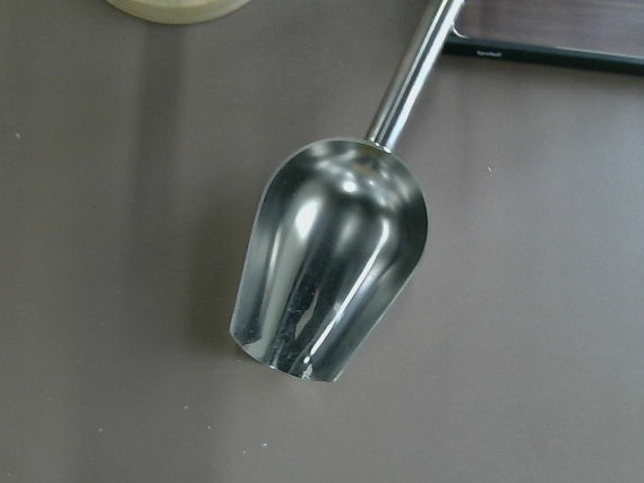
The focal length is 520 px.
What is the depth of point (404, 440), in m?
0.333
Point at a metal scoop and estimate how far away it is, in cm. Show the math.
Location: (341, 230)
Edge pixels: (307, 147), (425, 213)
Span in pixels = √((425 - 307)² + (213 - 147)²) = 135 px
Actual span ≈ 7.8 cm
Distance = focal length × actual span / span in pixels = 520 × 7.8 / 135 = 30.0 cm
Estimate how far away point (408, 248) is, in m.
0.305
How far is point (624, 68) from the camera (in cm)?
34.5
